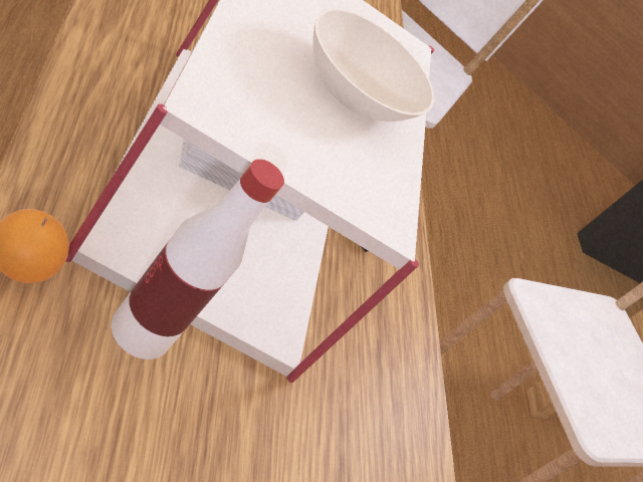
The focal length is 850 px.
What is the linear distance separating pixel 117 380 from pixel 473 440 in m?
1.608

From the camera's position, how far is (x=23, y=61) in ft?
6.897

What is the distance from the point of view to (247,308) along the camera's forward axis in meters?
0.865

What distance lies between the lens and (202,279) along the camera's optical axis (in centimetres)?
69.5

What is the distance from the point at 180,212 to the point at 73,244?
14.7 centimetres

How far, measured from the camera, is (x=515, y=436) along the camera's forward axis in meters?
2.301

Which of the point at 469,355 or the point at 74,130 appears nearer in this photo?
the point at 74,130

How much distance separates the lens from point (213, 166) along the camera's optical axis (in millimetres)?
938

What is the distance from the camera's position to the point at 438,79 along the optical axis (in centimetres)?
229.1

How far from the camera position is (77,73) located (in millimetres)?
962

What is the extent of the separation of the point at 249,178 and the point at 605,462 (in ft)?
4.193

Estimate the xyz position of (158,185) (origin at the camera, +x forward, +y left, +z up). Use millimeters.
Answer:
(902, 174, 59)

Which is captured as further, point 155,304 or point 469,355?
point 469,355

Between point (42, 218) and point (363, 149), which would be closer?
point (42, 218)

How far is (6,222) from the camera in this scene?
2.355 ft

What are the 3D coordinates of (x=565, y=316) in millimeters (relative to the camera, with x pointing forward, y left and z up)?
(1902, -547, -170)

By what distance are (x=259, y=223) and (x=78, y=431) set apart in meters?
0.344
